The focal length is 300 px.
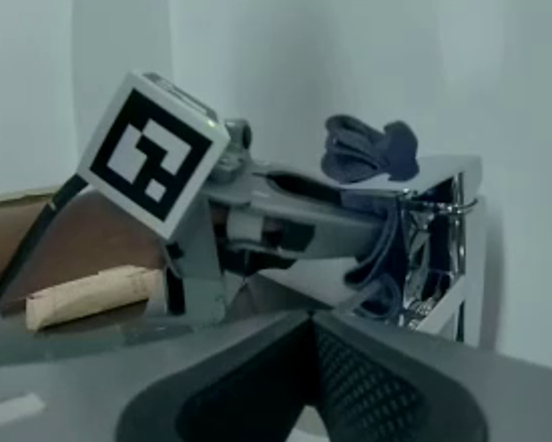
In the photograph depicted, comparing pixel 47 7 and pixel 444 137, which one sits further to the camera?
pixel 47 7

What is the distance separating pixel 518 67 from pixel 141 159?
0.244 m

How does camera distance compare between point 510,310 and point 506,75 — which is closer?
point 506,75

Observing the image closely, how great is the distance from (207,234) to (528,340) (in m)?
0.257

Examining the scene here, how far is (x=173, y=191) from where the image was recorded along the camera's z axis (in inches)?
5.93

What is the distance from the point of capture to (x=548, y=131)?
14.9cm

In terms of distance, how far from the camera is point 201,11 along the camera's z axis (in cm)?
43.3

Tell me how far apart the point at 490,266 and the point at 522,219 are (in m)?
0.046

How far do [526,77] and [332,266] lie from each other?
10.33 inches

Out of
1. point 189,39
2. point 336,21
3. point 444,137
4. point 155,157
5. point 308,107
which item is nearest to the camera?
point 155,157

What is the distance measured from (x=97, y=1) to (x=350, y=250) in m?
0.627

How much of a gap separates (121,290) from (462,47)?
493 millimetres

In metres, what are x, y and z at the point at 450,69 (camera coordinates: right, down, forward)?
(0.133, -0.113, 0.189)

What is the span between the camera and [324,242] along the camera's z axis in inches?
7.15

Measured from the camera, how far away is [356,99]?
0.263 metres

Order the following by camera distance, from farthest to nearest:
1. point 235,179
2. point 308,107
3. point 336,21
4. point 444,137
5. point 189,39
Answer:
point 189,39, point 308,107, point 336,21, point 444,137, point 235,179

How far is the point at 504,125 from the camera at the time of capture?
0.563 ft

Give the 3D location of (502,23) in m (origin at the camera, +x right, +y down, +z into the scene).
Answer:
(0.158, -0.133, 0.148)

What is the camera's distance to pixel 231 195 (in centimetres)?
16.8

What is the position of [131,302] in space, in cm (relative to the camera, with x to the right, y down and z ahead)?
(-21.2, 12.3, 43.4)

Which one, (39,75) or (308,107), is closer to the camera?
(308,107)

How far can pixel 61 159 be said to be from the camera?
0.685 meters

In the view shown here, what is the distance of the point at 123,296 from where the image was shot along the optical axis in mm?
425
